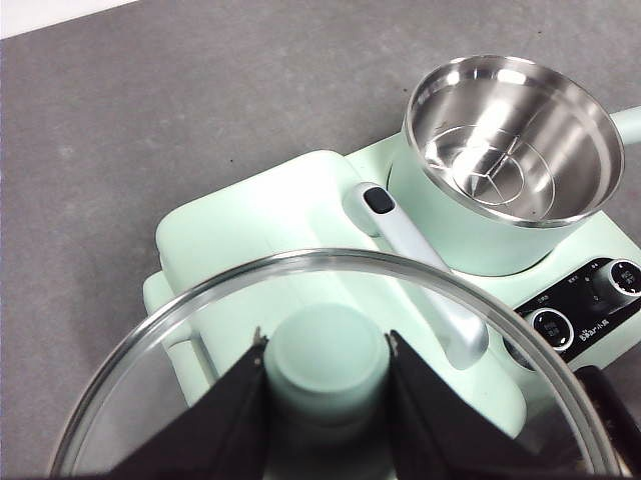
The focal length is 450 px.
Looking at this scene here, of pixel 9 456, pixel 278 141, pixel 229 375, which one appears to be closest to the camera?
pixel 229 375

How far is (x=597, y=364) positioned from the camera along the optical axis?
0.339 m

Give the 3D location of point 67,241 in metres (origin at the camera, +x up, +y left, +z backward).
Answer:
(-0.001, 0.237, -0.417)

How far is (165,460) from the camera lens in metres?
0.070

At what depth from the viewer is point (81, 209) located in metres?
0.433

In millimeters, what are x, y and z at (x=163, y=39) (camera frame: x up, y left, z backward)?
(243, 198, -551)

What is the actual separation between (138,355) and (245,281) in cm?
4.5

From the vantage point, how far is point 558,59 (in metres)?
0.588

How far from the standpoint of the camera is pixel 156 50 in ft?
1.778

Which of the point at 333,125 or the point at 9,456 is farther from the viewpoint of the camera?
the point at 333,125

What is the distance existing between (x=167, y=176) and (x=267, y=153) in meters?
0.104

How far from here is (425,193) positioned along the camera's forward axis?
321 mm

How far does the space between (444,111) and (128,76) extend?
1.192 ft

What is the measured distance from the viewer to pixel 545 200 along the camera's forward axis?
0.386 meters

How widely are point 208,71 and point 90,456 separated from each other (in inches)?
18.89

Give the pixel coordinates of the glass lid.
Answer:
(199, 301)

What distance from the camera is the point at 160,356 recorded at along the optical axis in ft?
1.062

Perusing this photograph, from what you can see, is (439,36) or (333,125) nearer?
(333,125)
